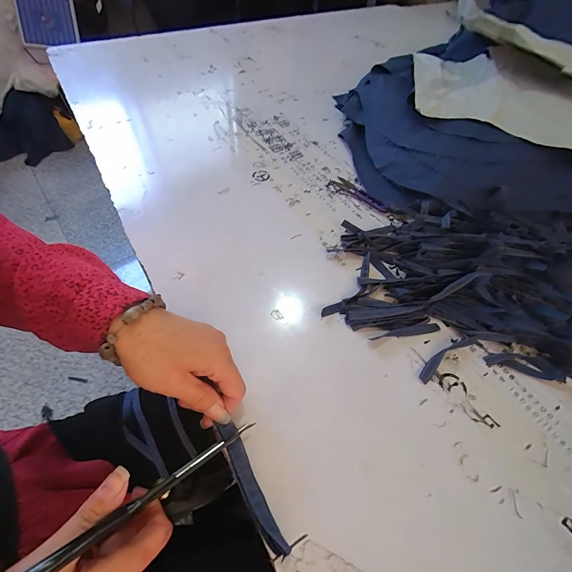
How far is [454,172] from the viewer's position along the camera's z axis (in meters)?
0.432

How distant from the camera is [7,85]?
1670 millimetres

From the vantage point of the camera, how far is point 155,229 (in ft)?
1.299

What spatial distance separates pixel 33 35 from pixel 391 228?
224.7 cm

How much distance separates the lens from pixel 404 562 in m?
0.217

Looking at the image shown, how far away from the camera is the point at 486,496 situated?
9.50 inches

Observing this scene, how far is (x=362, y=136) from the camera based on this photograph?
537 millimetres

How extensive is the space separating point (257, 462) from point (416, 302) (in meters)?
0.238

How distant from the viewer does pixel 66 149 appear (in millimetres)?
1785

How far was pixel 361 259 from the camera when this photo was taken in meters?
0.381

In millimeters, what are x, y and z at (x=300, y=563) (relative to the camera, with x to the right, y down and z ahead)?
(11, 206, 212)

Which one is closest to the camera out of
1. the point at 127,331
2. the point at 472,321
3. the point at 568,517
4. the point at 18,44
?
the point at 127,331

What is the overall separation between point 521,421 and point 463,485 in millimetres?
92

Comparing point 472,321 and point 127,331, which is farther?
point 472,321

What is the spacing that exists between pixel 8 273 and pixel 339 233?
0.351 meters

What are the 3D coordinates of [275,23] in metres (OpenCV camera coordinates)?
(-0.037, -0.888, 0.966)

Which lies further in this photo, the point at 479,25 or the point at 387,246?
the point at 479,25

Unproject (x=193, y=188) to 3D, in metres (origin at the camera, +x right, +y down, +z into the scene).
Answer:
(-0.147, -0.155, 0.455)

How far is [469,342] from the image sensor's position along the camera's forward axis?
0.319 meters

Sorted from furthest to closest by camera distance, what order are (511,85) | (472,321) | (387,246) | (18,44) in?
(18,44)
(511,85)
(387,246)
(472,321)

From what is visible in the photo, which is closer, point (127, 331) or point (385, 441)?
point (127, 331)

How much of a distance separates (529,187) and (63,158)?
2287 mm

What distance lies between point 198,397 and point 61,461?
258 mm
